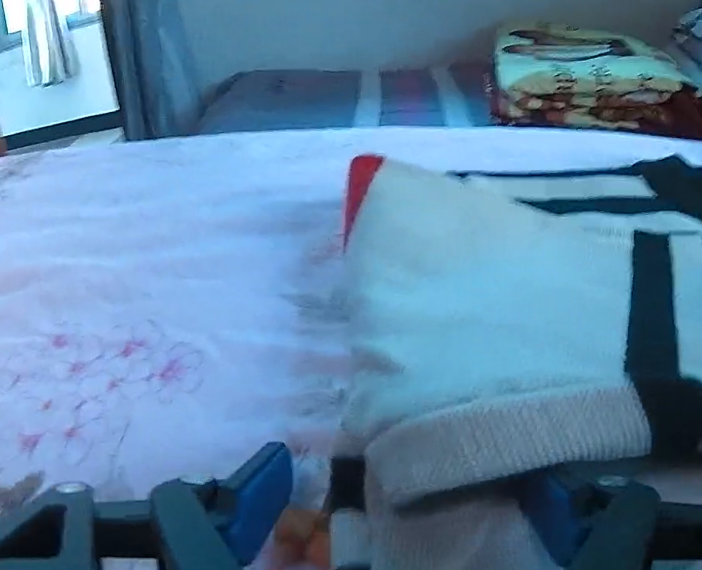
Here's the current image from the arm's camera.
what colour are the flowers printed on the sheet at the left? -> The printed flowers are pink.
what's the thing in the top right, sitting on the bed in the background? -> folded patterned blanket
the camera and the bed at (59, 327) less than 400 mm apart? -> Yes.
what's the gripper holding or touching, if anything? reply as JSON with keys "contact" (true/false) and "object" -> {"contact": true, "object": "knitted garment"}
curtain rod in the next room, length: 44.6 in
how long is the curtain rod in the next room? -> 44.6 in
